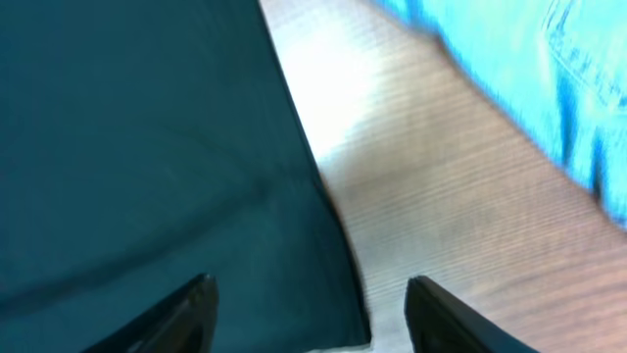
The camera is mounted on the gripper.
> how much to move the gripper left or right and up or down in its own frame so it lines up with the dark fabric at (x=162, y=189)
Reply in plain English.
Move 4.3 inches left and 1.3 inches down.
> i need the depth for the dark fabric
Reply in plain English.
Roughly 9.1 inches.
